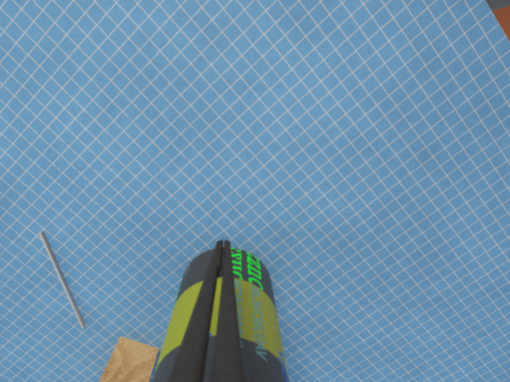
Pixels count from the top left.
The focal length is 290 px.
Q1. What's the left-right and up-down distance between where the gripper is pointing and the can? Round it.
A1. Right: 1 cm / down: 3 cm.

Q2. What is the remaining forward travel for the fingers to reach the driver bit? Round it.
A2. Approx. 5 cm.

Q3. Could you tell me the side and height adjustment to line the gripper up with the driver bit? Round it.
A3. Left: 12 cm / down: 6 cm.

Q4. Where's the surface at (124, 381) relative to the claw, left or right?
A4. Left.

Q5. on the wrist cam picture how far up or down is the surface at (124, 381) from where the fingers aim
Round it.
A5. Down: 12 cm.

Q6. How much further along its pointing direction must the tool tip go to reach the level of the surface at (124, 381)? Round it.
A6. Approx. 2 cm.

